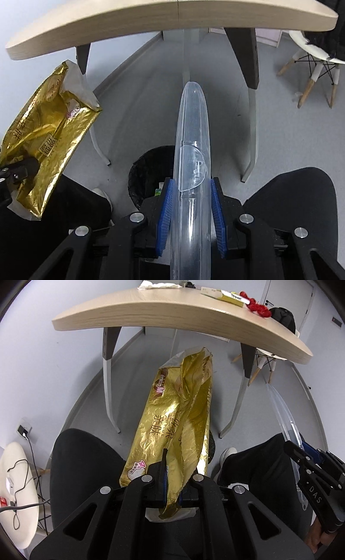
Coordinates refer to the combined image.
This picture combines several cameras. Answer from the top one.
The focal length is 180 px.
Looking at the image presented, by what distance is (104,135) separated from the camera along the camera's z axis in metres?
0.99

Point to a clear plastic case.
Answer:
(192, 171)

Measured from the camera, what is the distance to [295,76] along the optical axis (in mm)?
1197

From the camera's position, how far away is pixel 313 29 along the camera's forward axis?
0.397 ft

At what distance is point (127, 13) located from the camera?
0.332ft

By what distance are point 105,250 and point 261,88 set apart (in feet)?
4.25

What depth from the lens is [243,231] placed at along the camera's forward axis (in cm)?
6.7

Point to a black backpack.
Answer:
[339, 26]

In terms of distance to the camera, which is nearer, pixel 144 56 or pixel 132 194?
pixel 132 194

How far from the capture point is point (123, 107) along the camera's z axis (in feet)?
3.61

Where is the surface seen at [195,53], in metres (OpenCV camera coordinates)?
(0.188, -0.746, 1.438)

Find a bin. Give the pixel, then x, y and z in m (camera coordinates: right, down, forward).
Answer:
(150, 174), at (-0.080, 0.121, 0.640)

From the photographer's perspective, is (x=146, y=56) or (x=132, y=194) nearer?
(x=132, y=194)

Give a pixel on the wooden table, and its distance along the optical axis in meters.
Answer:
(176,14), 0.104 meters

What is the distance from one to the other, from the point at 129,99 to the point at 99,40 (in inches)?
42.08

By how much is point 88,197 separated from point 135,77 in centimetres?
101.3

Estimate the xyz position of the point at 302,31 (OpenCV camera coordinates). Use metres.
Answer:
(0.833, -0.723, 0.802)

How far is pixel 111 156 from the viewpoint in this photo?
90.1 cm

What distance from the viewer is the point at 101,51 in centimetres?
107.0

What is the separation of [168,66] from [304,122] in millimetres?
1064
